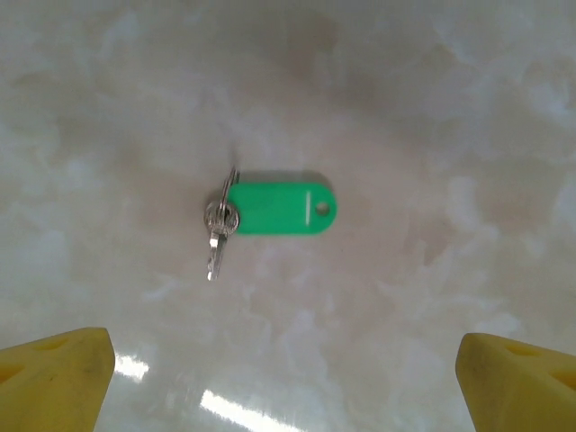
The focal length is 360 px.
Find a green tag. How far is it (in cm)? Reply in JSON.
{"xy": [273, 209], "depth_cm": 14.5}
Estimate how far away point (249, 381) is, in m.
0.16
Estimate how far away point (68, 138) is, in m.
0.14
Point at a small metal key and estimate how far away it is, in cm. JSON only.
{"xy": [220, 215], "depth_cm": 14.7}
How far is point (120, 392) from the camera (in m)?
0.16
